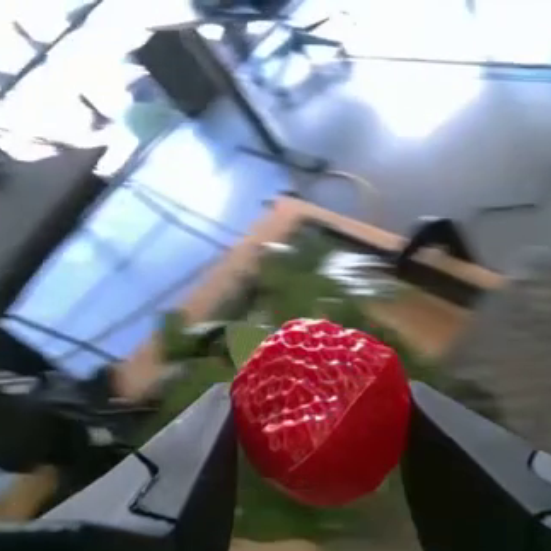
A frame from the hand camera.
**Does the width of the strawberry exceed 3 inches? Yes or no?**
No.

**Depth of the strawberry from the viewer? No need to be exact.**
3 inches.

